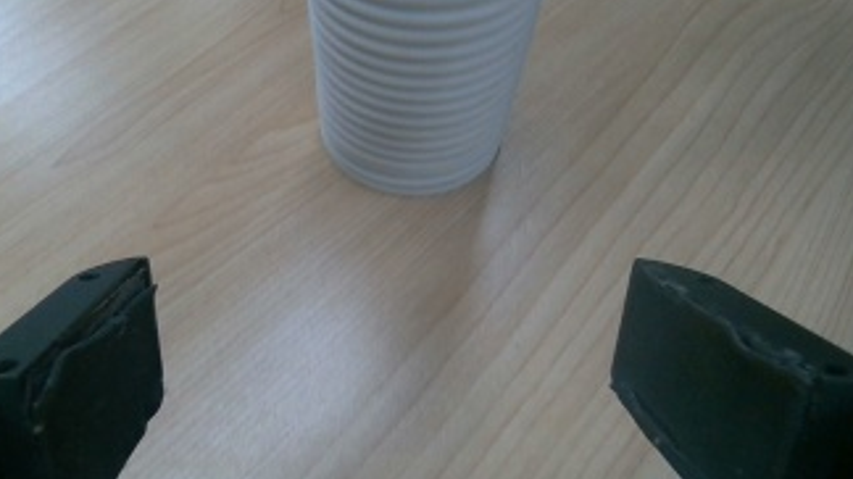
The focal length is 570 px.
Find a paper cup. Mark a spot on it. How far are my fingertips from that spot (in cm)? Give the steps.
Where the fingertips would meet: at (378, 272), depth ≈ 10.8 cm
Paper cup: at (419, 40), depth ≈ 15.6 cm
Ahead = object depth - fingertip depth = 15.6 - 10.8 = 4.8 cm
Right of the fingertips ≈ 1.4 cm
Down from the fingertips ≈ -6.6 cm
Straight-line distance = √(ahead² + right² + down²) = √(4.8² + 1.4² + (-6.6)²) = 8.3 cm
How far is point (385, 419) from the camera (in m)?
0.177
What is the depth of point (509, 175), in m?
0.219
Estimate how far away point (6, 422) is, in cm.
6.6
